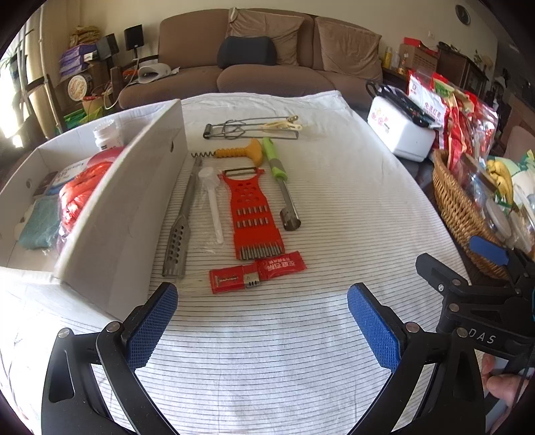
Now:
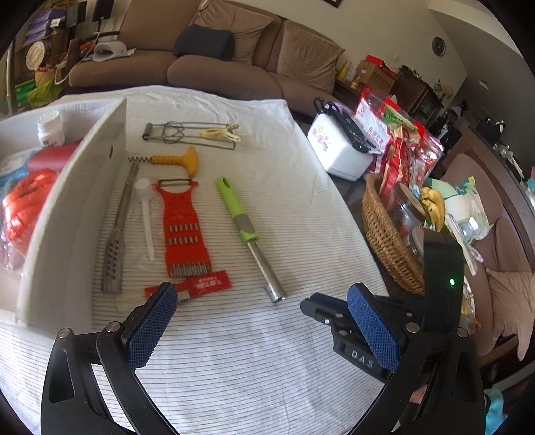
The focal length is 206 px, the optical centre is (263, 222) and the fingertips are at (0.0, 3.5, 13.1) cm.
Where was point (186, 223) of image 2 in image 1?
[254, 206]
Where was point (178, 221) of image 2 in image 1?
[246, 205]
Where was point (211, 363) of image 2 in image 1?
[277, 353]
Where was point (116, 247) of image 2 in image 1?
[180, 232]
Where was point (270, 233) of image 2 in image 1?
[343, 213]
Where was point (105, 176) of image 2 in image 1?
[168, 168]
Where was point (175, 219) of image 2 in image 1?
[243, 203]
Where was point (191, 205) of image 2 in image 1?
[259, 190]
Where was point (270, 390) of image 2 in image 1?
[341, 388]
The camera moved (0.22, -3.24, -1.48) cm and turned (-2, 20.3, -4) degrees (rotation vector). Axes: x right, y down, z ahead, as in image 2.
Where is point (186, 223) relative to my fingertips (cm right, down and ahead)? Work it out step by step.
In image 1: (254, 206)
Lens distortion: small
With the camera's turn undone = (254, 206) rotated by (2, -20.3, 4) degrees = (178, 194)
Disparity in y = 194 - 223 = -29 px
Pixels from centre = 194 - 222 = -28 px
Depth = (focal length * move down - pixels from centre * move ahead) / disparity = (206 * (-3.24) - (-28) * (-1.48)) / (-29) = (-667.44 - 41.44) / (-29) = -708.88 / (-29) = 24.4 cm
Right of the camera ≈ -9.6 cm
Down from the camera ≈ 0.2 cm
From the fingertips = (right, down, depth) - fingertips = (-9.6, 0.2, 24.4) - (0.0, 3.5, 13.1) = (-9.6, -3.3, 11.3) cm
Between the fingers? no
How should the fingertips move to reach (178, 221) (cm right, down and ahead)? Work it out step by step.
In image 1: (246, 205)
Lens distortion: small
With the camera's turn undone = (246, 205) rotated by (2, -20.3, 4) degrees = (168, 192)
Disparity in y = 192 - 221 = -29 px
Pixels from centre = 192 - 222 = -30 px
Depth = (focal length * move down - pixels from centre * move ahead) / disparity = (206 * (-3.24) - (-30) * (-1.48)) / (-29) = (-667.44 - 44.4) / (-29) = -711.84 / (-29) = 24.5 cm
Right of the camera ≈ -10.6 cm
Down from the camera ≈ -0.1 cm
From the fingertips = (right, down, depth) - fingertips = (-10.6, -0.1, 24.5) - (0.0, 3.5, 13.1) = (-10.6, -3.6, 11.4) cm
Between the fingers? no
